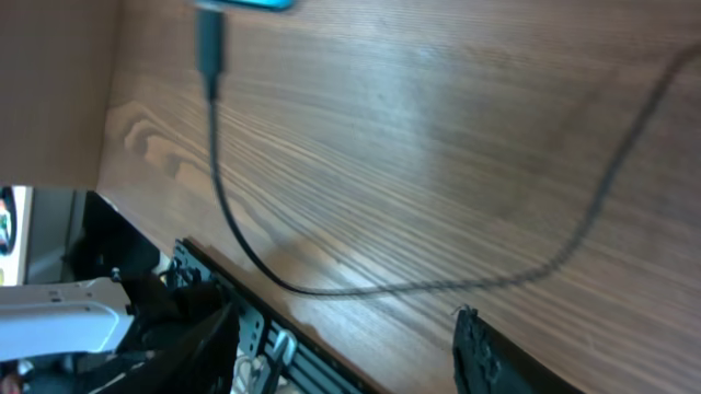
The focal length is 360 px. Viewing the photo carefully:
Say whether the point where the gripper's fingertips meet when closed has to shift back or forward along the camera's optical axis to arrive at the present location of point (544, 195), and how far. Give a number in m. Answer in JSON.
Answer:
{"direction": "forward", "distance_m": 0.192}

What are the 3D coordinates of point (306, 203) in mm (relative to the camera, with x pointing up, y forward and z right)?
(-9, 440, -51)

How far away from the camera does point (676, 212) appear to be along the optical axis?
0.242m

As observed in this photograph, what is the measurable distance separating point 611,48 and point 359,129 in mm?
228

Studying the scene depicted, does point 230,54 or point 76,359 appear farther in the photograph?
point 230,54

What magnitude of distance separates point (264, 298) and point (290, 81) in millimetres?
291

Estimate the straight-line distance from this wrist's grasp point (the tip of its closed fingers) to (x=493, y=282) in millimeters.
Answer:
254

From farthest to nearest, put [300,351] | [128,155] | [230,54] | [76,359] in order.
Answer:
[128,155]
[230,54]
[300,351]
[76,359]

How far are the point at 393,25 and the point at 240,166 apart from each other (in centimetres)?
28.3

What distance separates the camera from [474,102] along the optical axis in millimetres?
320

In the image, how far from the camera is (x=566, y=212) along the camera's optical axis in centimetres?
27.8

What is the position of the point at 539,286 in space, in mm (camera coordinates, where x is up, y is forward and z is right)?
(-74, 289, 158)

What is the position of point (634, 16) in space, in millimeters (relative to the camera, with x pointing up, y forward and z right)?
(130, 255, 208)

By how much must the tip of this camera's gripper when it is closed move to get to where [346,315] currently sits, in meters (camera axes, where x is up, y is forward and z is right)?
(-0.102, 0.309, 0.000)

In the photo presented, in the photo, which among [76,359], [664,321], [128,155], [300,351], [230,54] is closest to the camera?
[664,321]

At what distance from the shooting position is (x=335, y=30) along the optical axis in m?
0.414

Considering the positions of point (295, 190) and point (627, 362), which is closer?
point (627, 362)

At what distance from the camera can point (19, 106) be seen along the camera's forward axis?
2.261 feet

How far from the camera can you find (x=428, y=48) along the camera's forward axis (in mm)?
346

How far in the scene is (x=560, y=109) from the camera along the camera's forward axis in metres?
0.281

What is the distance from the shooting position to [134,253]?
2.217m

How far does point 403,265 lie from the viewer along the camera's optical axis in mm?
361

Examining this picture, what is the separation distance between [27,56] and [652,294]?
0.992 m

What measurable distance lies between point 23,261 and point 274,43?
2169mm

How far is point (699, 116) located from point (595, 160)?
6.2 centimetres

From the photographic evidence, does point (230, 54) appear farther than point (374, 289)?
Yes

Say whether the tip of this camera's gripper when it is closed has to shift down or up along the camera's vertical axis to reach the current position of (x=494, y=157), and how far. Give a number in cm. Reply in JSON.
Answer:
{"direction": "up", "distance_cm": 6.9}
